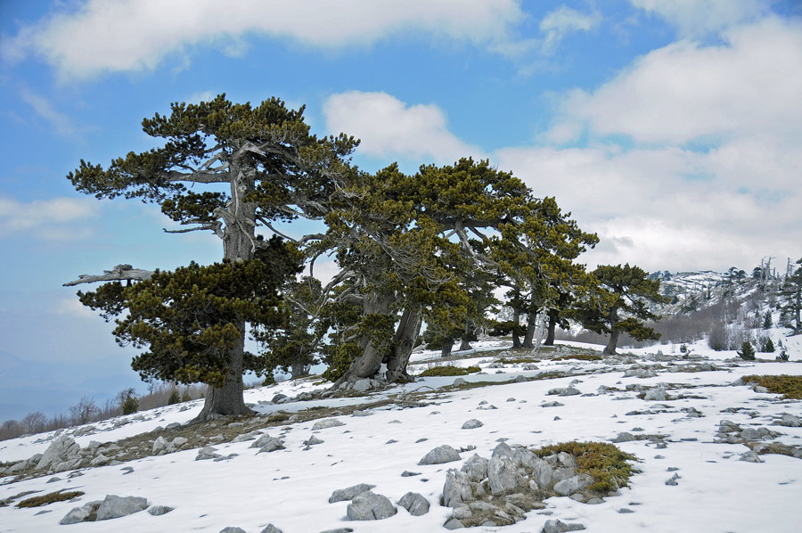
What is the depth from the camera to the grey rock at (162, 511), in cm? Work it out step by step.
Opposite edges: (147, 511), (174, 508)
True size across the line of sight: about 29.9 cm
Size in the image = sqrt((174 - 147)^2 + (511 - 508)^2) = 27 px
Focal length: about 430 px
Depth = focal length * true size / size in the image = 430 * 29.9 / 27 = 476.2 cm
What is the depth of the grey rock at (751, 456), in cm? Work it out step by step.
Opposite edges: (740, 457), (763, 460)
True size across the line of sight: about 25.3 cm
Size in the image = sqrt((763 - 740)^2 + (460 - 457)^2) = 23 px
Depth = focal length * true size / size in the image = 430 * 25.3 / 23 = 473.0 cm
